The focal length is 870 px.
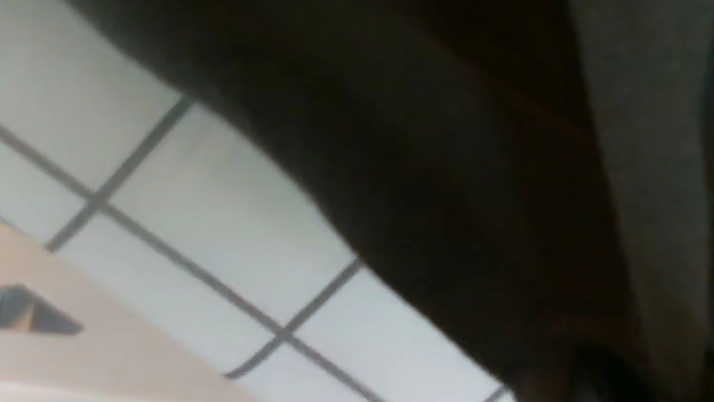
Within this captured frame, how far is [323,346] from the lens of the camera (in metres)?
0.183

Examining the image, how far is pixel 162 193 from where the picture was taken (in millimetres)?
163

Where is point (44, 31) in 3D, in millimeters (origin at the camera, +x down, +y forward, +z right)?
(-29, 146, -53)

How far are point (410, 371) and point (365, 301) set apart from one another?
0.022m

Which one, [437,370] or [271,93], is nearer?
[271,93]

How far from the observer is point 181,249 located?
169 millimetres

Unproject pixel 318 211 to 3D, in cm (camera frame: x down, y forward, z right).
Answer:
(0.2, 16.1, -0.7)

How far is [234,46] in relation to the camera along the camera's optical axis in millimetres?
144

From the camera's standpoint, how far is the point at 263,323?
7.04 inches

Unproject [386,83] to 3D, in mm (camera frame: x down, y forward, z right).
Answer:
(-19, 144, 5)

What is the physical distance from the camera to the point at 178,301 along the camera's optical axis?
6.85 inches

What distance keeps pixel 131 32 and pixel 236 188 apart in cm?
3.5

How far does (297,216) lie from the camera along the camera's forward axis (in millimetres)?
167

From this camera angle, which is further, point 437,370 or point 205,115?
point 437,370

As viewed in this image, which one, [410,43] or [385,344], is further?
[385,344]

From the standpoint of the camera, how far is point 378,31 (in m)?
0.144

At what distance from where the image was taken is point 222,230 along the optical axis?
167 millimetres

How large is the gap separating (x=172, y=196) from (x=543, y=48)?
0.238ft

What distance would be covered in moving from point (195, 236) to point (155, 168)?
0.64 inches

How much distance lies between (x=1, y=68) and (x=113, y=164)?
2.5 cm

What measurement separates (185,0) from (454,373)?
0.098 meters
